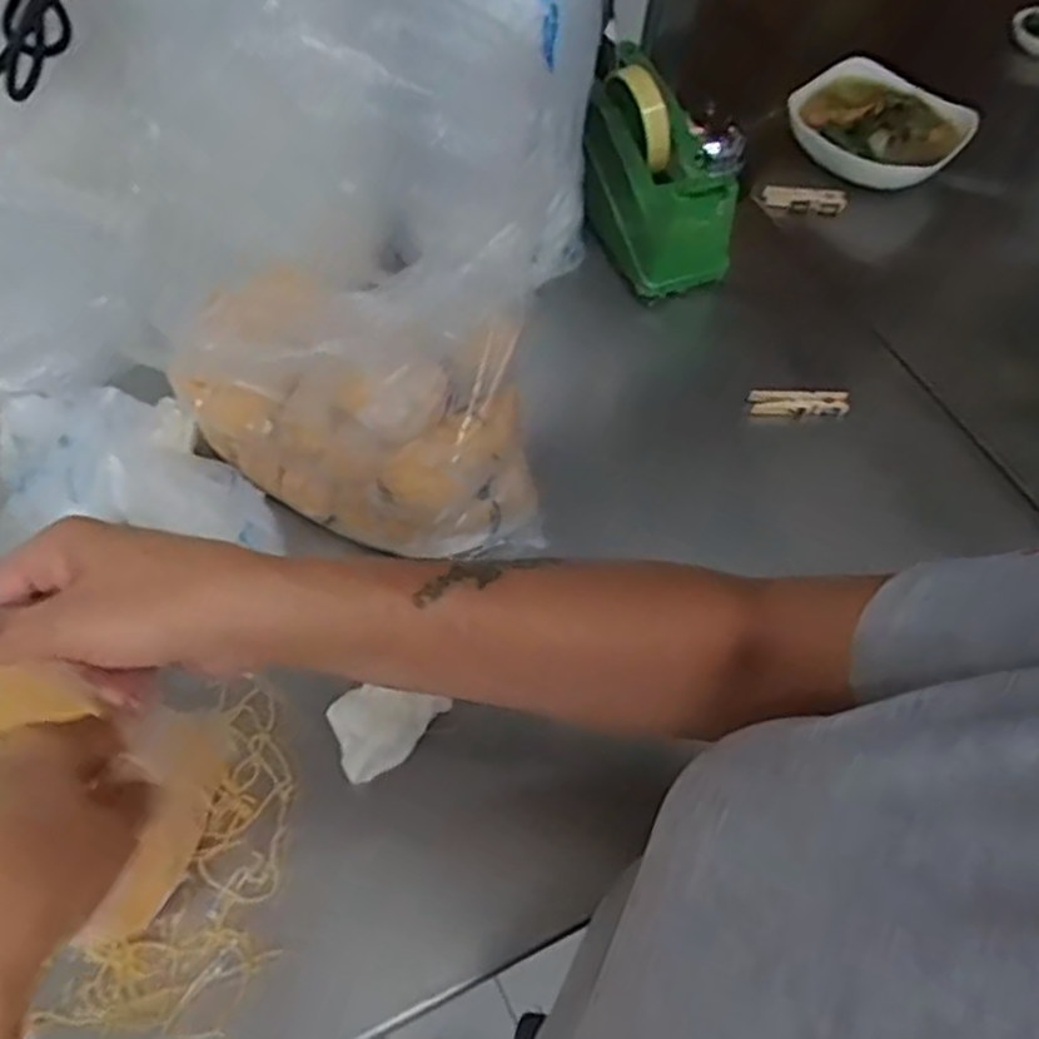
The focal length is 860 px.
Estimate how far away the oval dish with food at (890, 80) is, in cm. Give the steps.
Opposite edges: (793, 91), (945, 165)
Physical size ≈ 15.8 cm
Size in the image = √((945 − 793)² + (165 − 91)²) = 169 px
Distance = focal length × physical size / size in the image = 860 × 15.8 / 169 = 80.4 cm
